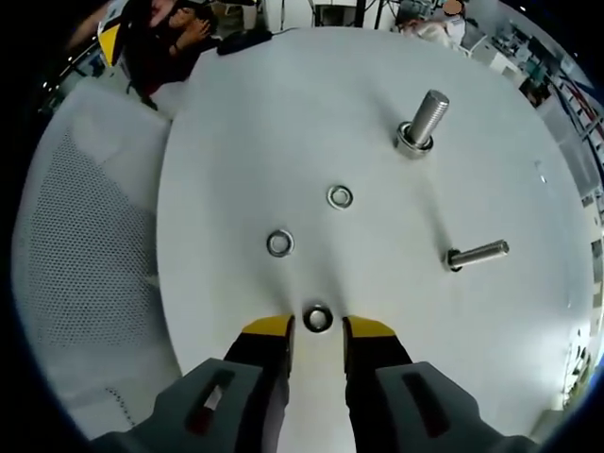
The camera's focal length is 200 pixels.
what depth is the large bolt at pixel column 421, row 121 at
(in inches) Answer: 4.7 inches.
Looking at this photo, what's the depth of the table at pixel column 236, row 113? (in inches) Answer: 6.8 inches.
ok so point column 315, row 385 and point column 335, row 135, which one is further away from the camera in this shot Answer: Point column 335, row 135.
